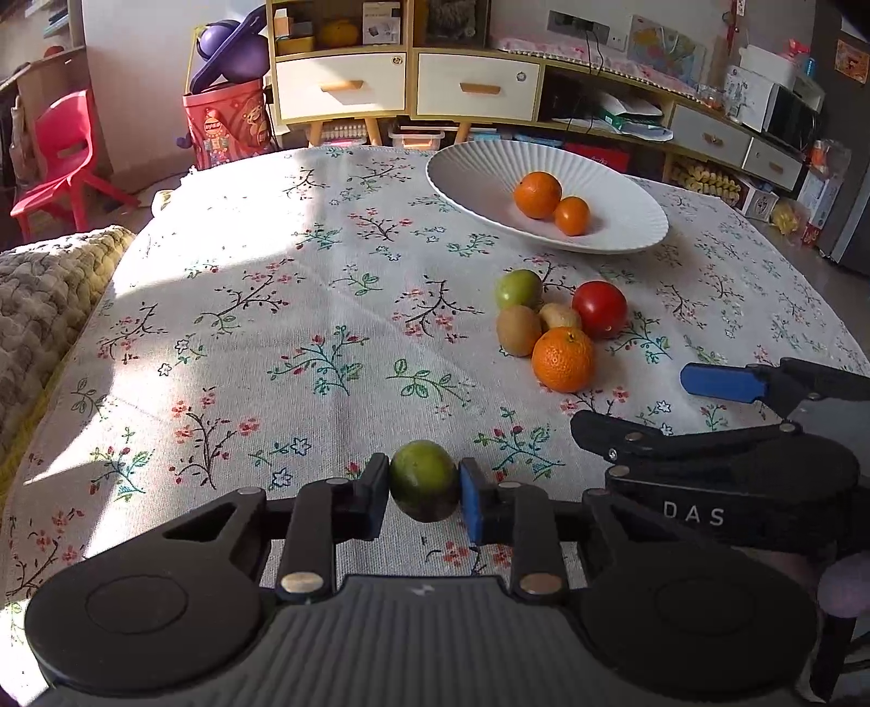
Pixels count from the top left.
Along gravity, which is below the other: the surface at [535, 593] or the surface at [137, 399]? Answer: The surface at [137, 399]
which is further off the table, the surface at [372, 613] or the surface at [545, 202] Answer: The surface at [372, 613]
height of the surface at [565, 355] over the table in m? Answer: 0.023 metres
